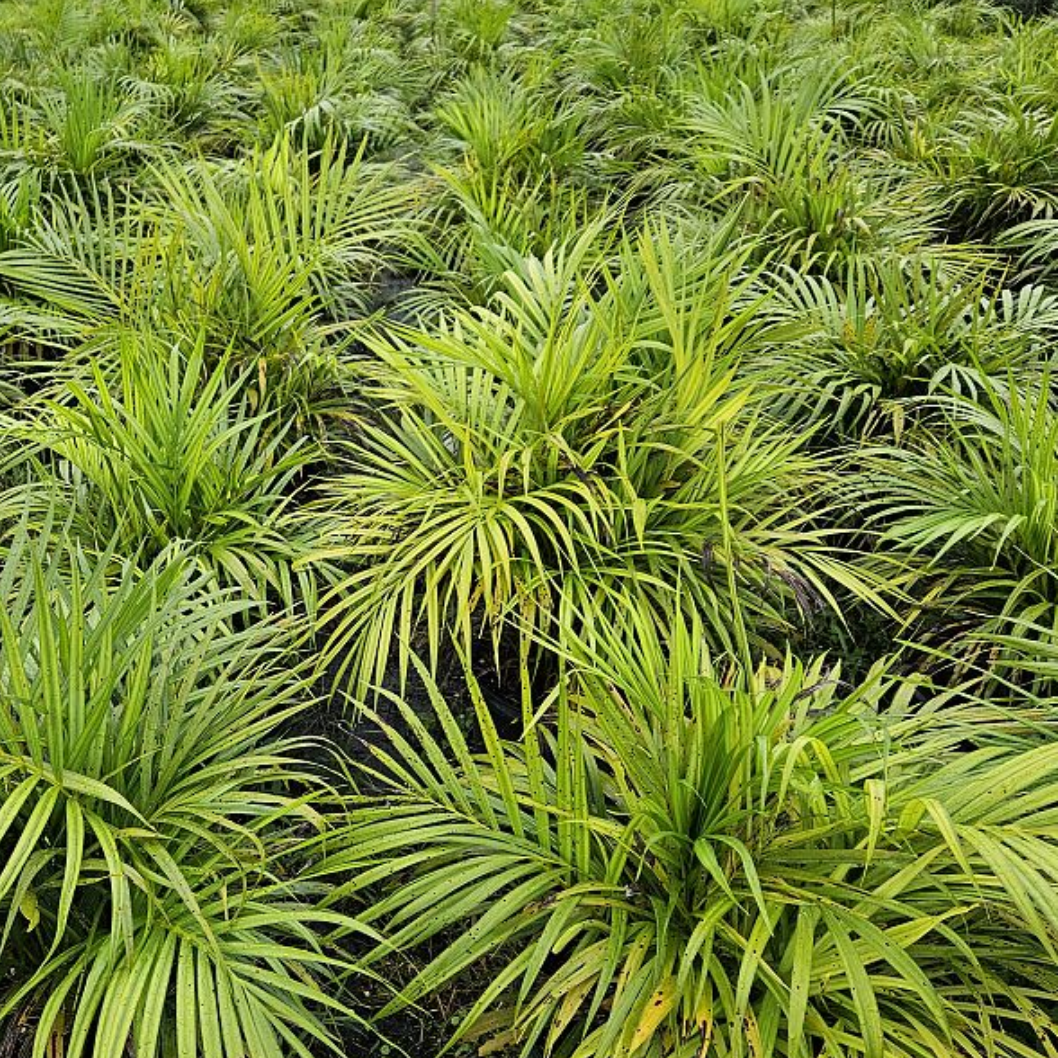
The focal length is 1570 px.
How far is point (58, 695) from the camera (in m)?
1.75
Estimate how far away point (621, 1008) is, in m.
1.65
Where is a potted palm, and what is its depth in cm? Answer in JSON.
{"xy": [567, 470], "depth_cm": 239.5}
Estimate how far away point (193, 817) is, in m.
1.86
